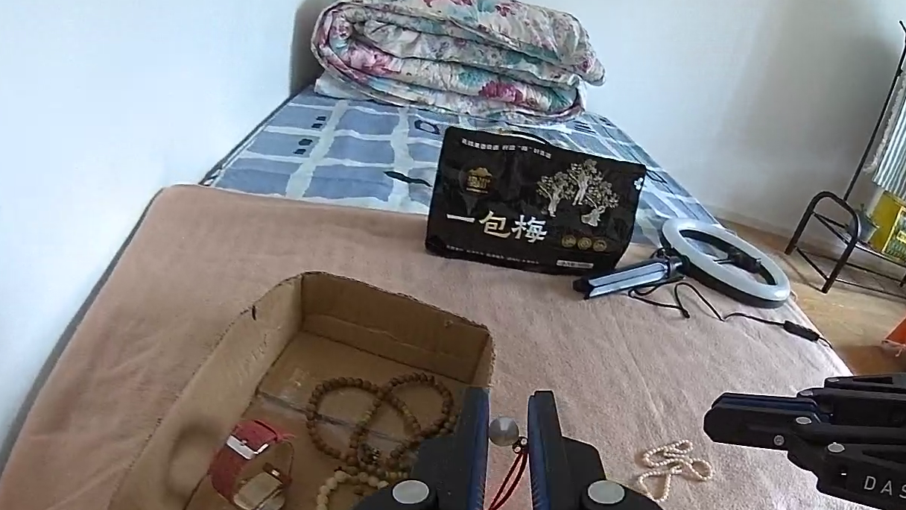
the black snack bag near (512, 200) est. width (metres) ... 0.15
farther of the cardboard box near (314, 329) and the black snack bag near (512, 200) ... black snack bag
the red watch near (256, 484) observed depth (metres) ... 0.23
